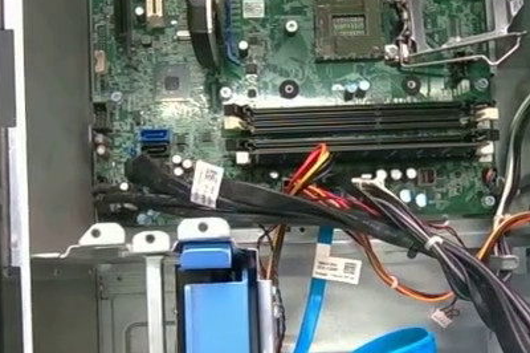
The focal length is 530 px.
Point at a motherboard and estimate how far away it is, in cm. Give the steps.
Location: (249, 47)
Opposite edges: (92, 72), (490, 72)
Size in pixels = 490 − 92 = 398 px
Physical size ≈ 24.3 cm
Depth = focal length × physical size ÷ size in pixels = 530 × 24.3 ÷ 398 = 32.4 cm
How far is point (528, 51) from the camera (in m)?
0.309
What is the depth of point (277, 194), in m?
0.241
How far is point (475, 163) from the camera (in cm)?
32.1
